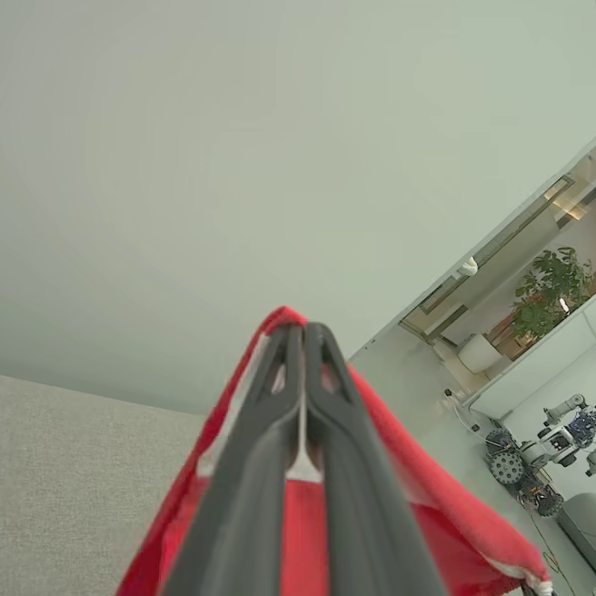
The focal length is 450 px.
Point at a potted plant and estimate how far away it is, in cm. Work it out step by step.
Pixel: (559, 280)
Endpoints: (511, 328), (579, 261)
Size in pixels = sqrt((579 - 511)^2 + (328 - 261)^2) = 95 px
Physical size ≈ 78.9 cm
Distance = focal length * physical size / size in pixels = 450 * 78.9 / 95 = 373.7 cm
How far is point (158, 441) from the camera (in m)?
0.51
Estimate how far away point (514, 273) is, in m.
3.94
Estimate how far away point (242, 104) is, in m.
0.59
